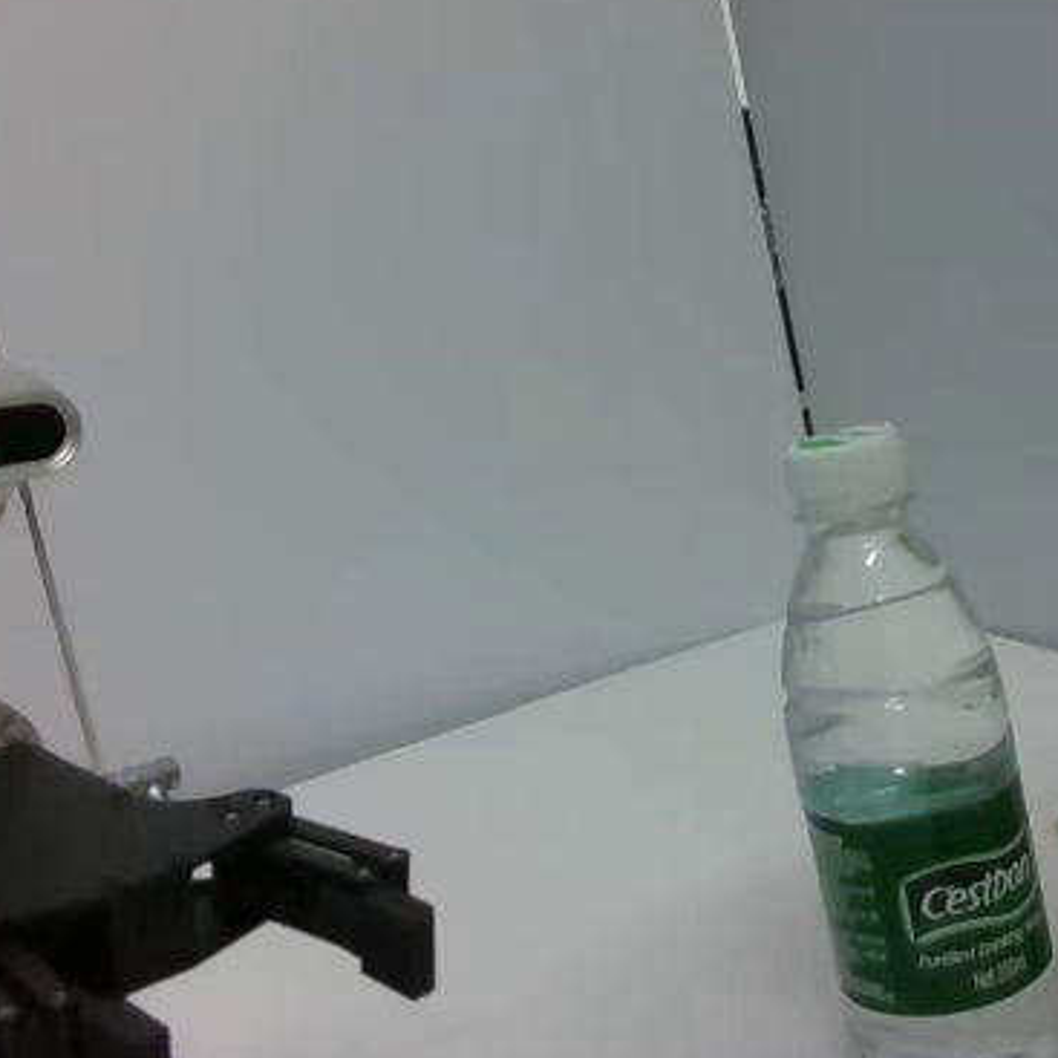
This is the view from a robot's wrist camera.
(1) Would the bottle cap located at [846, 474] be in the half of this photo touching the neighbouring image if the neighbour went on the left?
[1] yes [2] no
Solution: [2]
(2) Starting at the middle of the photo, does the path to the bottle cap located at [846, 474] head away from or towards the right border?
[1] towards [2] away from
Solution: [1]
